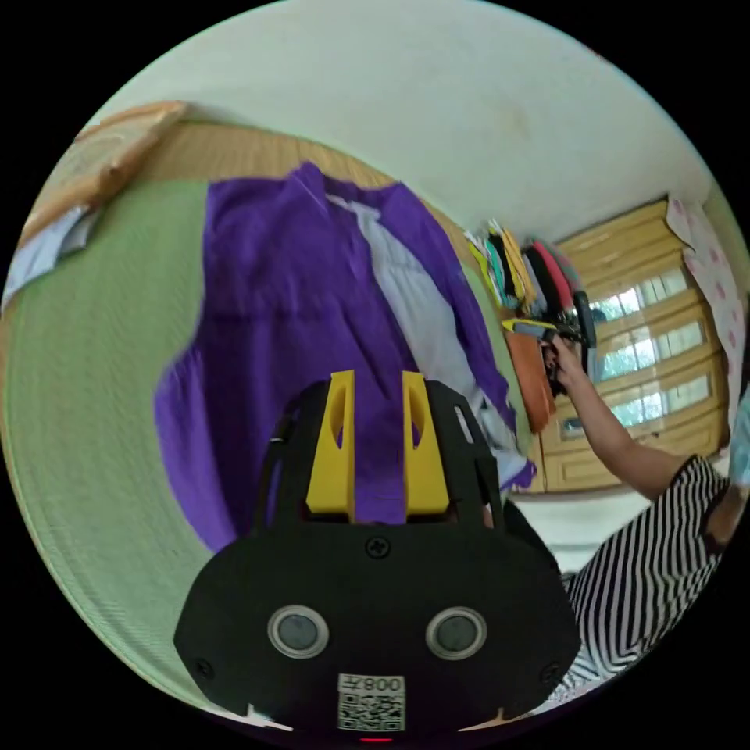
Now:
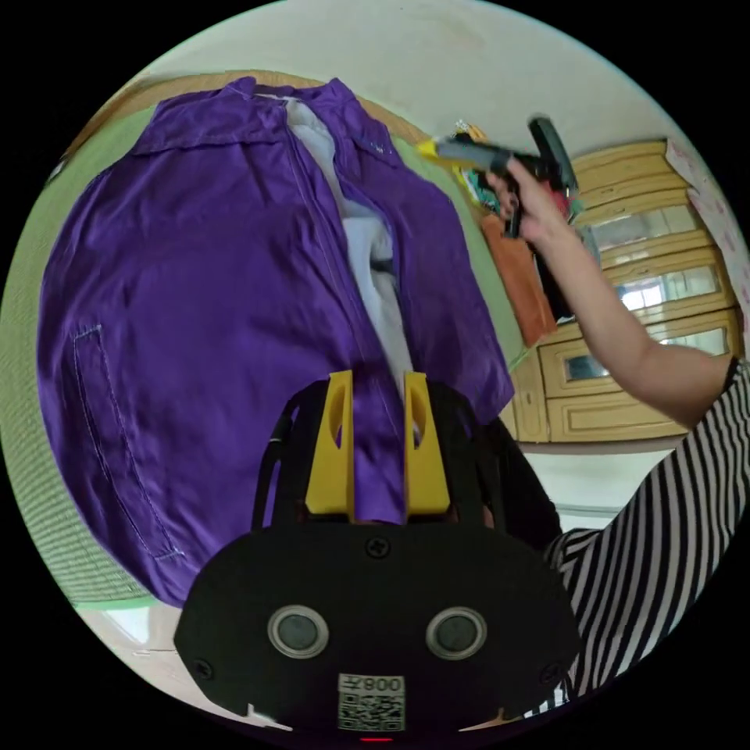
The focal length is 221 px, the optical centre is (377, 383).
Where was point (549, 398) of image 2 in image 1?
[546, 454]
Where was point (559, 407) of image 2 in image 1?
[555, 462]
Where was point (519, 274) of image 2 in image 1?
[529, 368]
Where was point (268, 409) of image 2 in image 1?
hidden
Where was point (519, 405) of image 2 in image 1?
hidden
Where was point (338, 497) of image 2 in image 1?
on the gripper
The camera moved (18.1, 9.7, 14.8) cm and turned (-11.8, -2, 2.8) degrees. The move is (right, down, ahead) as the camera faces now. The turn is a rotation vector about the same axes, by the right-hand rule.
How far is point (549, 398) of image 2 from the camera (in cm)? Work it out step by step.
Same point in image 1: (546, 454)
Lens distortion: too large to triangulate
Depth by eye ~ 129.4 cm
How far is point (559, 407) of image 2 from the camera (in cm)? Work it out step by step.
Same point in image 1: (555, 462)
Lens distortion: too large to triangulate
Depth by eye ~ 125.5 cm
